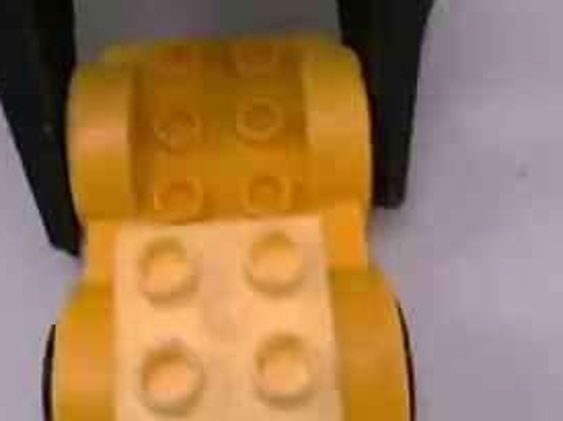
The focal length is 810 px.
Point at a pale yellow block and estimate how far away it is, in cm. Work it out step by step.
Location: (227, 358)
Edge pixels: (115, 395), (338, 382)
Size in pixels = sqrt((338 - 115)^2 + (395 - 382)^2) = 223 px
True size: about 3.2 cm
Distance from the camera = focal length * true size / size in pixels = 810 * 3.2 / 223 = 11.6 cm
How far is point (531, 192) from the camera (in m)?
0.17
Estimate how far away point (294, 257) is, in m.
0.12
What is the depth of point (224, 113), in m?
0.16
